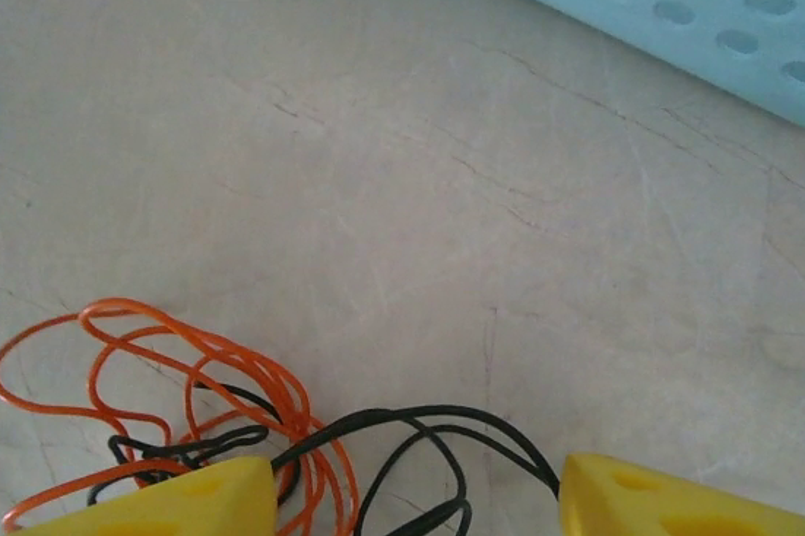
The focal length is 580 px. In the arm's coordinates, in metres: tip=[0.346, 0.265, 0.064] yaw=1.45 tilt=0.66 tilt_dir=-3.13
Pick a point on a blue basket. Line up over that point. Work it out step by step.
Blue basket: at (761, 5)
Where the gripper would land: (436, 449)
Offset right in the picture ~ 0.066 m
Offset up in the picture ~ 0.086 m
Picture right, in the arm's axes = (cos(yaw), sin(yaw)) = (cos(1.45), sin(1.45)) = (0.121, 0.993)
Picture up, in the arm's axes = (-sin(yaw), cos(yaw)) = (-0.993, 0.121)
Move = offset right * picture right + offset up * picture up = 0.066 * (0.121, 0.993) + 0.086 * (-0.993, 0.121) = (-0.077, 0.076) m
New position = tip + move = (0.346, 0.265) + (-0.077, 0.076) = (0.269, 0.341) m
Distance to move = sqrt((-0.077)**2 + 0.076**2) = 0.108 m
Already lined up (within 0.02 m)? 0.108 >= 0.02, so no
